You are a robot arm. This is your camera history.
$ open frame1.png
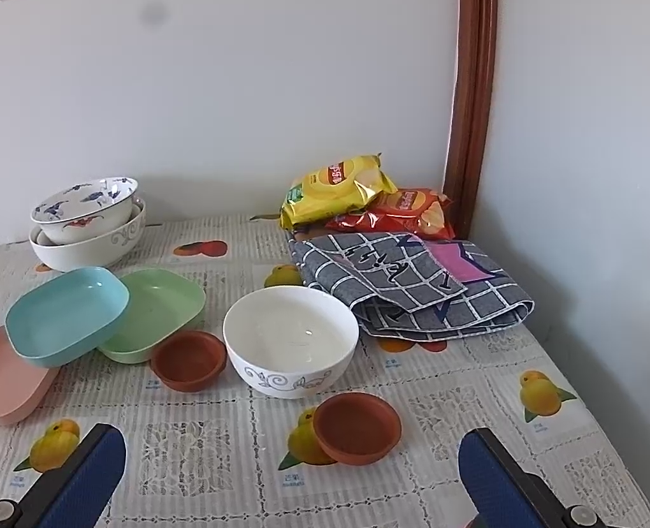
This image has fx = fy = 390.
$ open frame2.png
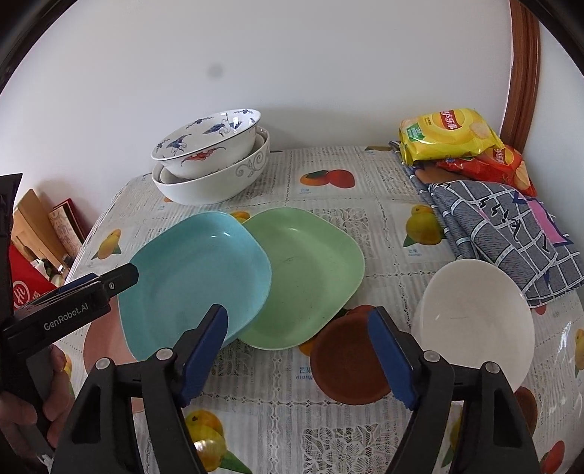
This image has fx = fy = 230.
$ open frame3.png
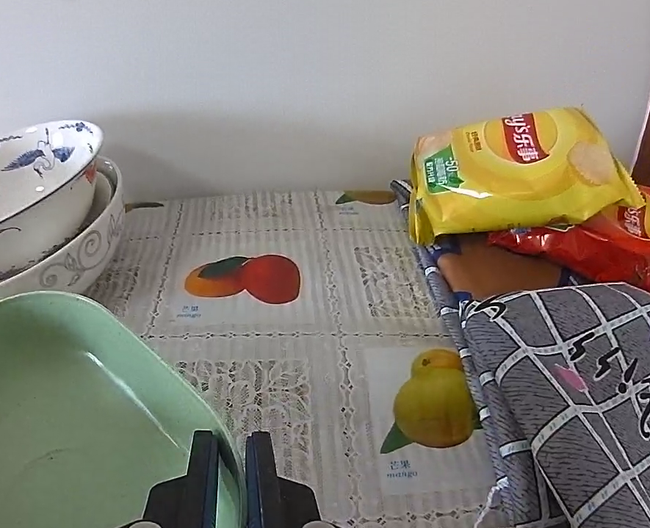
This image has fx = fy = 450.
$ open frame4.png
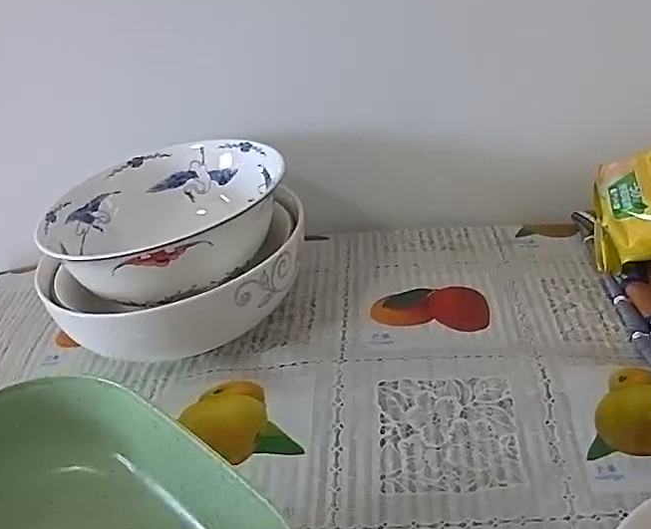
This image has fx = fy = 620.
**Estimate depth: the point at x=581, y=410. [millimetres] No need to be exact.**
331 mm.

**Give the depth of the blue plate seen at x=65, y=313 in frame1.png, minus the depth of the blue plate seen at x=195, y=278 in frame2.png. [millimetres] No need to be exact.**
174 mm.

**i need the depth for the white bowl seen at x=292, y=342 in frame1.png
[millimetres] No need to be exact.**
388 mm.

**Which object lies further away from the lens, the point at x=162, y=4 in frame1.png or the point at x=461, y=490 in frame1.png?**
The point at x=162, y=4 in frame1.png.

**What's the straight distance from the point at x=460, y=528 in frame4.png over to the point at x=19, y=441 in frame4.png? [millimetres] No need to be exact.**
214 mm.

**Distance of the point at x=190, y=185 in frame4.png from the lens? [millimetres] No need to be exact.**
497 mm.

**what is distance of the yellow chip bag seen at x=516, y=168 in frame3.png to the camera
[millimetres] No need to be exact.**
315 mm.

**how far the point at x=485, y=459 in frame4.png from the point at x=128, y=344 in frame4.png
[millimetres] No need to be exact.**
226 mm.

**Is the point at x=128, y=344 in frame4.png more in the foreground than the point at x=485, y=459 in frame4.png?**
No.

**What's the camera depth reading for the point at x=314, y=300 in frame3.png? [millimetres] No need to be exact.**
317 mm.

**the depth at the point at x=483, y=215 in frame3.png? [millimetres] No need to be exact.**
321 mm.

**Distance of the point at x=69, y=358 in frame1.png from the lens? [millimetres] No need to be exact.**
308 mm.

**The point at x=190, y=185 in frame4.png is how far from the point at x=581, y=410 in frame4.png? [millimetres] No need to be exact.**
342 mm.

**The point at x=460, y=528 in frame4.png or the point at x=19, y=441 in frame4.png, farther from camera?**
The point at x=460, y=528 in frame4.png.

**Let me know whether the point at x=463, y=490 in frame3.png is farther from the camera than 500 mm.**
No.

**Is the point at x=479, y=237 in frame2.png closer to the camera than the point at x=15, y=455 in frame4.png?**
No.

